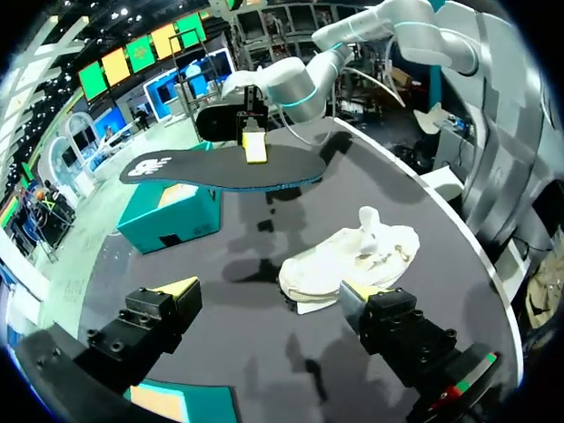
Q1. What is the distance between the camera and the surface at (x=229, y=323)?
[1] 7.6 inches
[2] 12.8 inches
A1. [2]

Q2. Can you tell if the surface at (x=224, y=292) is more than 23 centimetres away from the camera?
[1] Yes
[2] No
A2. [1]

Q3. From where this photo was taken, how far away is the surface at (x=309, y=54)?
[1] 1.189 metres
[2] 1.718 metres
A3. [2]

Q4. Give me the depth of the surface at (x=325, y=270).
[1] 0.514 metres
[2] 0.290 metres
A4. [2]

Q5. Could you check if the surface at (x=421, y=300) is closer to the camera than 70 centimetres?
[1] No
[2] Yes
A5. [2]

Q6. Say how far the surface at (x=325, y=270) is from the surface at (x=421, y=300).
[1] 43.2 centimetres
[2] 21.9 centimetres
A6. [2]

